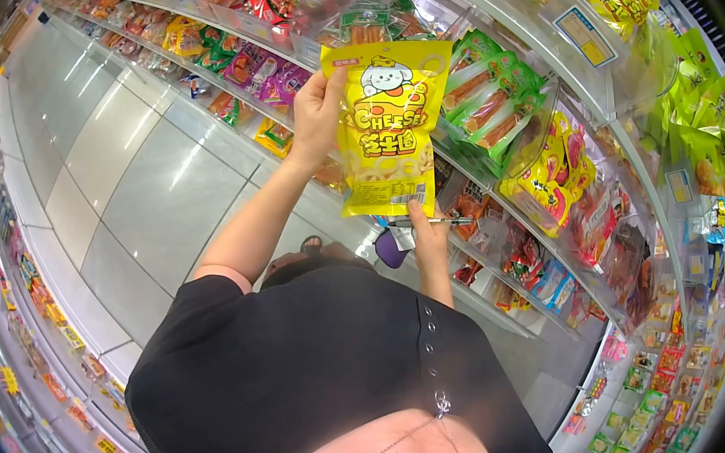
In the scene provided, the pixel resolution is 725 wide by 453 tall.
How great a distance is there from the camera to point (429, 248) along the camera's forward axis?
0.400 m

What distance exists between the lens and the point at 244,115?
0.918 meters

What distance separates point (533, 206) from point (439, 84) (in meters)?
0.321

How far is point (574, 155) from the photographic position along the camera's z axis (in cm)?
46.0

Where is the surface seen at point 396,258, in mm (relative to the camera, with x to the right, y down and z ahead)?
(76, 71, 593)

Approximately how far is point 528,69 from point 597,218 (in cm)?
40.6

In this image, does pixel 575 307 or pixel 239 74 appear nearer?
pixel 239 74

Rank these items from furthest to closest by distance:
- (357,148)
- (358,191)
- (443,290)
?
(443,290) > (358,191) > (357,148)

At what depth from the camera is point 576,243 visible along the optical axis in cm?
51.5

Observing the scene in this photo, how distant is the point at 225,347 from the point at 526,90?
68.8 centimetres

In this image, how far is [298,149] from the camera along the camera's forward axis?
0.989 feet

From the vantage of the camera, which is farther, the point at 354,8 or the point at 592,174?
the point at 592,174

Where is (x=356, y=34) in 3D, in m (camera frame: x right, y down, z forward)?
(-0.009, -0.374, 0.436)

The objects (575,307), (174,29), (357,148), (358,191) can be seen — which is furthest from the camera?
(575,307)

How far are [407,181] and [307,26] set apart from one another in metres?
0.405

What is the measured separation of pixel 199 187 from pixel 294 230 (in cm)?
60.9

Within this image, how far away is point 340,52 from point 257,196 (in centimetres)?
19.4

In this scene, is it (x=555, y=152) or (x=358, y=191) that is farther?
(x=555, y=152)

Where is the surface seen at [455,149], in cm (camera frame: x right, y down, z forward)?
(17.6, -14.3, 47.6)

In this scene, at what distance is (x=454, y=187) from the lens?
2.642 feet

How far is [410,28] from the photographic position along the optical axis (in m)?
0.470

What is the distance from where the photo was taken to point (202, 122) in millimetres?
1236

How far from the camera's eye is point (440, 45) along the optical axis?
0.241m
